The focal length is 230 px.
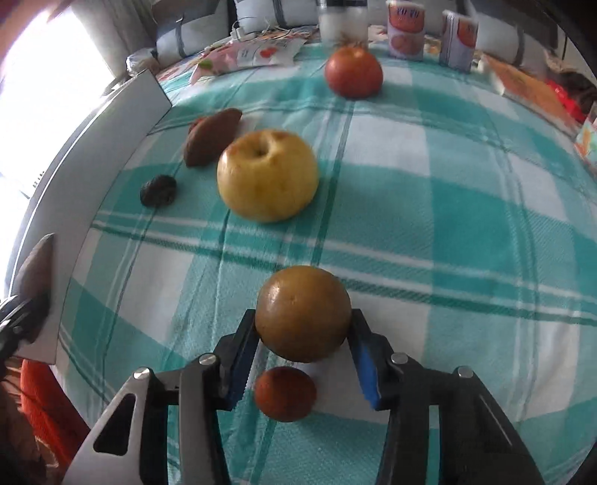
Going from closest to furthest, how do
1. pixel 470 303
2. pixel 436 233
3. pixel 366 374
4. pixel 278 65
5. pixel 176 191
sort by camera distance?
pixel 366 374, pixel 470 303, pixel 436 233, pixel 176 191, pixel 278 65

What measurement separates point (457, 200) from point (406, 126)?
0.092 meters

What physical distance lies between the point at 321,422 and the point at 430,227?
14.3cm

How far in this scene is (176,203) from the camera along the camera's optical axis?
7.62 inches

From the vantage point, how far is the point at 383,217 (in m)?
0.149

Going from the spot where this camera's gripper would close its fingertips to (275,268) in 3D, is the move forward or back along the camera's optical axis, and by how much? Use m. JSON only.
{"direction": "forward", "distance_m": 0.019}

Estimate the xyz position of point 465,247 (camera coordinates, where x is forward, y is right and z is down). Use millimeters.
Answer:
(129, 113, -6)

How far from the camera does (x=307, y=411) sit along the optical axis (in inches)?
3.83

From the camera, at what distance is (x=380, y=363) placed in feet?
0.244

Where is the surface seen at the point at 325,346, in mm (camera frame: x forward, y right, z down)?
(95, 10, 39)

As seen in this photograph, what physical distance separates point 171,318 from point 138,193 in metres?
0.172

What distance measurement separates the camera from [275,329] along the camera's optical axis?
93 mm

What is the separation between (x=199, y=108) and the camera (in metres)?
0.272

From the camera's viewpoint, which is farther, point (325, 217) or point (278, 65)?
point (278, 65)

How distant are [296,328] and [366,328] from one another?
0.106ft

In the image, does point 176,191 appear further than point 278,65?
No

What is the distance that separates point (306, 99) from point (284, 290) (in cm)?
23.4

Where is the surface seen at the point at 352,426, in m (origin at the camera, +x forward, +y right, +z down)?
(0.103, 0.029, 0.097)

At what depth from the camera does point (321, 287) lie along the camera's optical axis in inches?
3.77

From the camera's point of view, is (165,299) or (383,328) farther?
(165,299)

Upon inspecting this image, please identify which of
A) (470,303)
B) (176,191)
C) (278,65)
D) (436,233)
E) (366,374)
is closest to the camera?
(366,374)

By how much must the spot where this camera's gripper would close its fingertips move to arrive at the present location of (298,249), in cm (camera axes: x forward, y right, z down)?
(2.2, -0.4, -4.1)

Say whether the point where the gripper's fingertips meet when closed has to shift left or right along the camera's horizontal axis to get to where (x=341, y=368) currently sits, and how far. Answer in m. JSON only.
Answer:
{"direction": "right", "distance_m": 0.021}

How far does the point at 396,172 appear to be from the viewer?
16.1 centimetres

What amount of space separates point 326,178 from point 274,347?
0.128 meters

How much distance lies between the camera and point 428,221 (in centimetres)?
14.2

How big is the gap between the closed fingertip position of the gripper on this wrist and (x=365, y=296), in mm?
39
